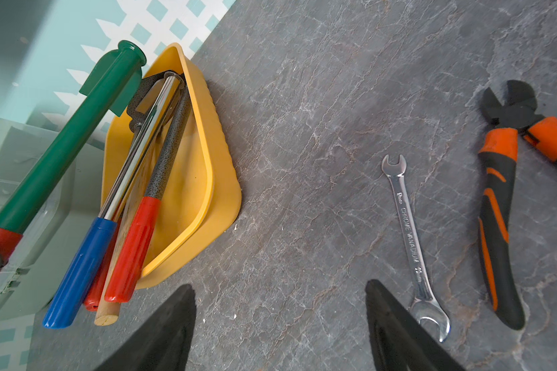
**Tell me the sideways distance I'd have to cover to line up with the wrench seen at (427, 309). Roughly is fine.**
Right: 4 inches

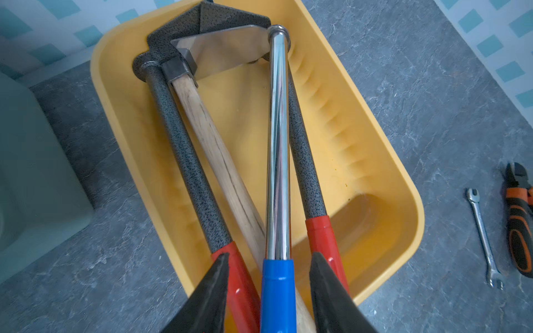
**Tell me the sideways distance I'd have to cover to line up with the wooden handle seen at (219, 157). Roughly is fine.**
Left: 2 inches

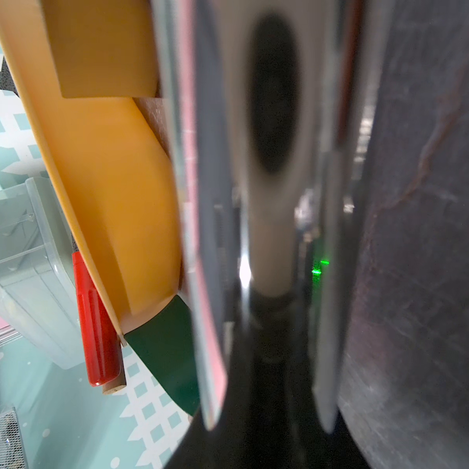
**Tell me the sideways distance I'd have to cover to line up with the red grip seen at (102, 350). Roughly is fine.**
Left: 6 inches

